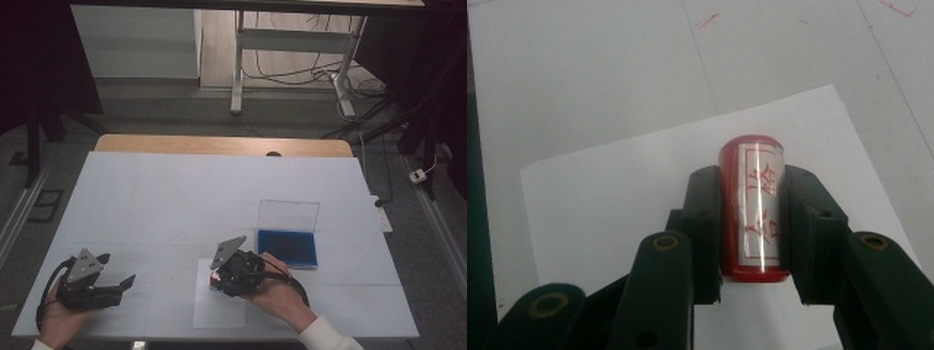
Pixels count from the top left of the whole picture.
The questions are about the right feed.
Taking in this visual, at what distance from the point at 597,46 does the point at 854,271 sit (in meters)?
0.153

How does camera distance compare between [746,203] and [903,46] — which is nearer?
[746,203]

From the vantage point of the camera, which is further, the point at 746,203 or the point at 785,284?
the point at 785,284

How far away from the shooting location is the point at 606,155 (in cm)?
14.2

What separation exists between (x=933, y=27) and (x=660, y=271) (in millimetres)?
192

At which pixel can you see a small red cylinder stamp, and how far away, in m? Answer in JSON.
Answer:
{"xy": [753, 207], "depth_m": 0.090}

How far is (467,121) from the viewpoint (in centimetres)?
20.6

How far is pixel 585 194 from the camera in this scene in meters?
0.138

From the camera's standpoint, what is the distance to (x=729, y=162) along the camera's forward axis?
0.099 meters

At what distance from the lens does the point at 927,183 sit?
13.7 centimetres

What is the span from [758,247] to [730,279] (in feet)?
0.040

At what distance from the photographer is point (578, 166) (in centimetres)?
14.2

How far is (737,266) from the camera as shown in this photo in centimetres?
8.7

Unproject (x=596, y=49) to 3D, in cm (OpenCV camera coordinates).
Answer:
(-5.1, -6.2, 16.0)

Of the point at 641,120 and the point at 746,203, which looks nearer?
the point at 746,203

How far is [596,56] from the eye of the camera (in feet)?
0.521

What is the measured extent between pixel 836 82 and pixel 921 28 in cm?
6.0

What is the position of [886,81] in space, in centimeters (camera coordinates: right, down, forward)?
(9.3, -4.7, 15.2)
